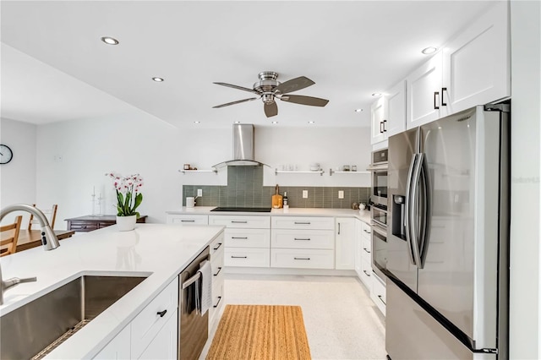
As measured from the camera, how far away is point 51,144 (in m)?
4.97

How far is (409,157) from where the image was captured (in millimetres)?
1718

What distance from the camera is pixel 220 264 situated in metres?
2.50

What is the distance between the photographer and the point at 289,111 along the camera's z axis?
348 centimetres

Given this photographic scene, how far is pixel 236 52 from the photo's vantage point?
1.83m

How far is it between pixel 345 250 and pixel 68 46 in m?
3.71

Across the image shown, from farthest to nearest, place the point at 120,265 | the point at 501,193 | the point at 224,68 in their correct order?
the point at 224,68, the point at 120,265, the point at 501,193

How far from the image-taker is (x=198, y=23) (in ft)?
4.91

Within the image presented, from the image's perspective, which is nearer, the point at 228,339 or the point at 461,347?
the point at 461,347

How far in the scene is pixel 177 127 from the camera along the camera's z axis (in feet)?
15.0

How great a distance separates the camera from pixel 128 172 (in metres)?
4.83

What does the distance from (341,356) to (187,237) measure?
5.14ft

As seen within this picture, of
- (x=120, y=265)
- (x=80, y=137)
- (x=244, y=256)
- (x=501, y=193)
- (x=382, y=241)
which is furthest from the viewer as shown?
(x=80, y=137)

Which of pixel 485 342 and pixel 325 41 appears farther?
pixel 325 41

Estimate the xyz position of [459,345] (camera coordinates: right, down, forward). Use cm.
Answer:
(93, 81, 132)

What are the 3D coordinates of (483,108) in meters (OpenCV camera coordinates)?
(0.97, -0.32, 1.22)

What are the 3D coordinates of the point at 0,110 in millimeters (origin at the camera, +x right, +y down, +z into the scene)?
(-4255, -1099, 4215)

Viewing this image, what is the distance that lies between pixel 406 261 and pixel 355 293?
181 cm

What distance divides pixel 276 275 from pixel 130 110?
3.73 meters

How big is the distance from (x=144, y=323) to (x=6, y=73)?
11.7 feet

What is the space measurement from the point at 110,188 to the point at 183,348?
415cm

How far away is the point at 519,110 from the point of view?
117 centimetres
